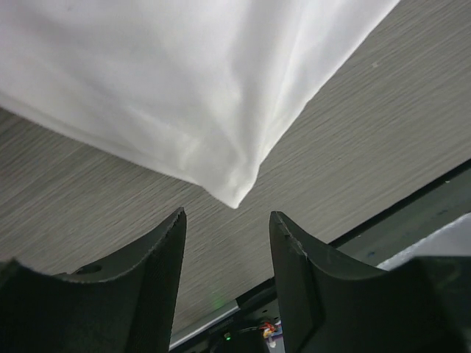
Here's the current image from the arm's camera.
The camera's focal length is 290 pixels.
1. What's the distance from the claw tips to the white cloth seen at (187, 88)?
6.5 cm
